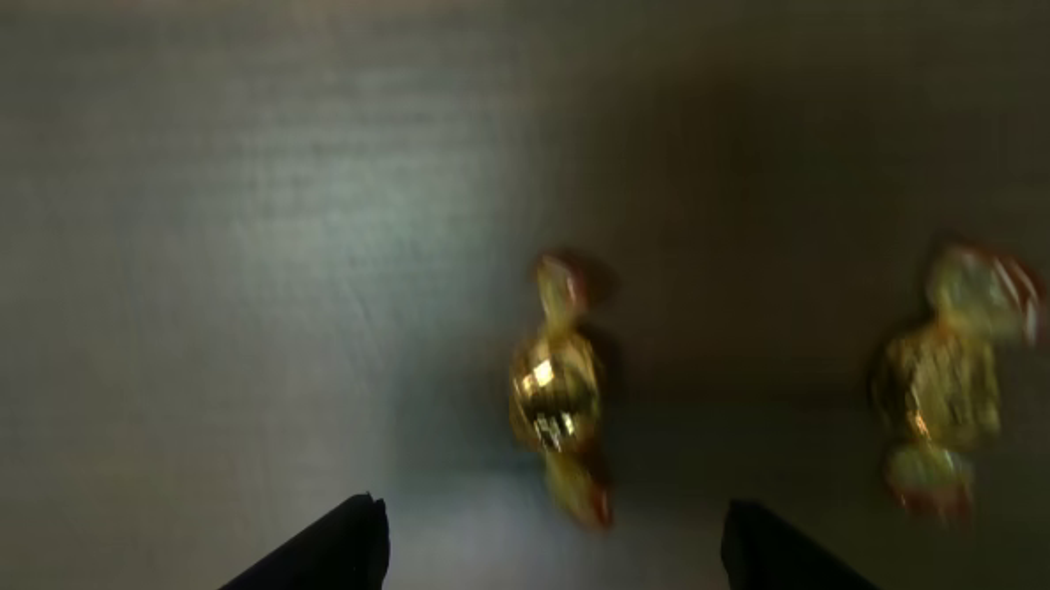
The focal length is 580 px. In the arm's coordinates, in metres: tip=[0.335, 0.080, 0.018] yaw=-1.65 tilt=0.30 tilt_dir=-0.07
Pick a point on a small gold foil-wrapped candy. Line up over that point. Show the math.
Small gold foil-wrapped candy: at (937, 380)
Where the gripper would land: (565, 453)
Offset right in the picture ≈ 0.075 m
Offset up in the picture ≈ 0.017 m
Picture right, in the arm's axes = (cos(yaw), sin(yaw)) = (cos(-1.65), sin(-1.65)) = (-0.079, -0.997)
Picture up, in the arm's axes = (-sin(yaw), cos(yaw)) = (0.997, -0.079)
Move = offset right × picture right + offset up × picture up = 0.075 × (-0.079, -0.997) + 0.017 × (0.997, -0.079) = (0.011, -0.076) m
Goal = tip + move = (0.335, 0.080) + (0.011, -0.076) = (0.346, 0.004) m
Distance to move = √(0.011² + (-0.076)²) = 0.077 m
Lined up already (within 0.02 m)? 0.077 ≥ 0.02, so no
